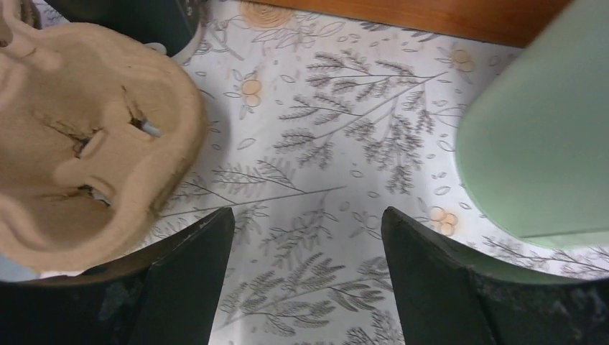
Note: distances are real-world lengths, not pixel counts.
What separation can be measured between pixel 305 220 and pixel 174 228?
75 millimetres

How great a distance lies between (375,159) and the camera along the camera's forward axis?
0.608 ft

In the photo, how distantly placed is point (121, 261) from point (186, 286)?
0.022 meters

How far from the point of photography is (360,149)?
0.613 ft

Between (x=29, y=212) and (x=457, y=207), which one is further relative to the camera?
(x=457, y=207)

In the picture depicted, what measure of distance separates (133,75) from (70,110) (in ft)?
0.168

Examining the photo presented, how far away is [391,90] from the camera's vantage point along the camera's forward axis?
0.197 m

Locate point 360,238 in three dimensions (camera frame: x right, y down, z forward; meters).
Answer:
(0.029, 0.035, 0.173)

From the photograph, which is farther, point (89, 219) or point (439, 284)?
point (89, 219)

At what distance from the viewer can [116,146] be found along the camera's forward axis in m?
0.177

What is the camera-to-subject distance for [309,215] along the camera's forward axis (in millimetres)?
177

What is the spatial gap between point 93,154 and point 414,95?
19.5 cm

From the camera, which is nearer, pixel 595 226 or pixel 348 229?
pixel 595 226

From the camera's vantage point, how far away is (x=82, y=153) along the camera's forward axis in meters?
0.173

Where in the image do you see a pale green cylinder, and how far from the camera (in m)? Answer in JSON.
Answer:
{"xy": [538, 136], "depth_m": 0.125}

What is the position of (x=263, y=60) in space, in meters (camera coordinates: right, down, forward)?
(-0.029, -0.077, 0.206)

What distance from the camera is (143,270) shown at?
7.7cm

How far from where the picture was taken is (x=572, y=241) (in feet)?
0.483
